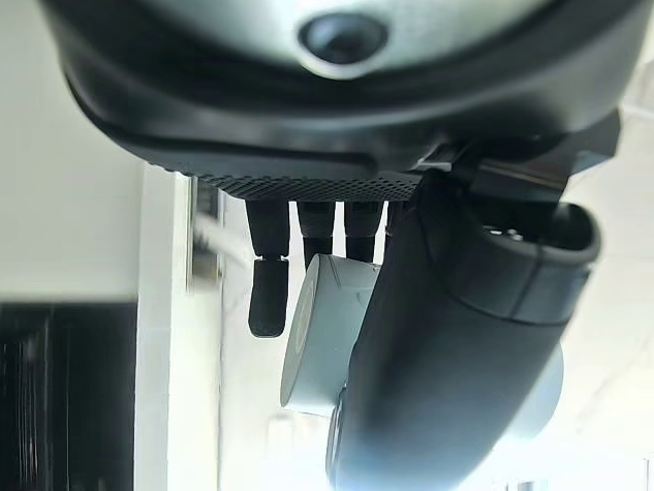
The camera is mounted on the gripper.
> Which of these two is further from the camera: point [161, 462], point [227, 407]?
Point [227, 407]
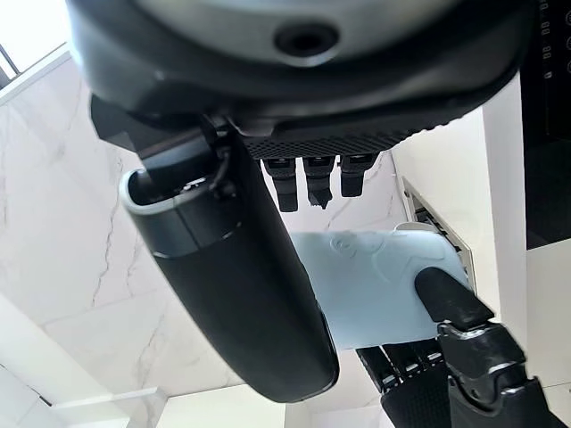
> Which of these two is further from the camera: point [515, 65], point [260, 326]?
Point [260, 326]
